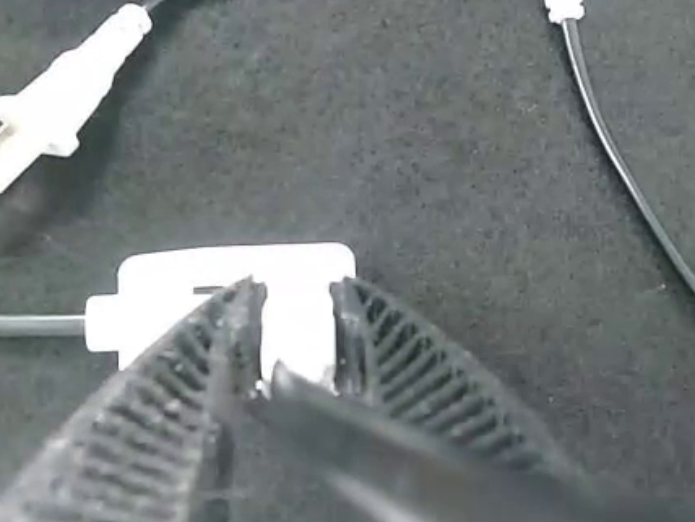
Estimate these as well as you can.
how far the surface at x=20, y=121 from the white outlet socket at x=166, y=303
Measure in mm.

49 mm

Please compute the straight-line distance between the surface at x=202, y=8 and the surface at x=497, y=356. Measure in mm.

111 mm

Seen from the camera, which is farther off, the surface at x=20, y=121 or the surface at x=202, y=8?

The surface at x=202, y=8

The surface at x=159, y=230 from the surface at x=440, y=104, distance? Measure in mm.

76 mm

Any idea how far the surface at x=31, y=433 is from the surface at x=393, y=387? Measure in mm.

97 mm

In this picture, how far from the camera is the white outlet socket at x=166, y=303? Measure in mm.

147 mm

